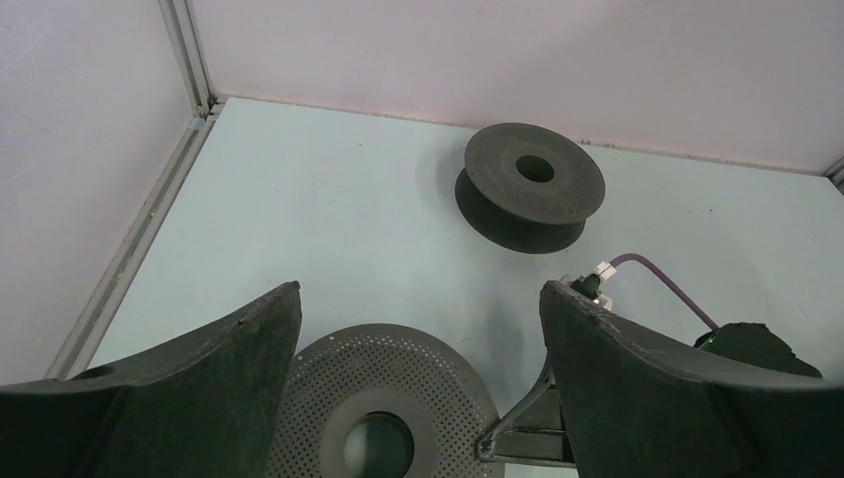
1. If a tool sits on the left side of the dark grey perforated spool @ 376,362 in the camera's view and pushes it sideways, will the dark grey perforated spool @ 376,362 move away from the gripper?
No.
2. If pixels are streamed from the bottom row upward, does the dark grey perforated spool @ 376,362 arrive after the big spool @ 528,188?
No.
3. If a tool sweeps the dark grey perforated spool @ 376,362 leftward in the camera image, does the dark grey perforated spool @ 376,362 get closer to the big spool @ 528,188?
No.
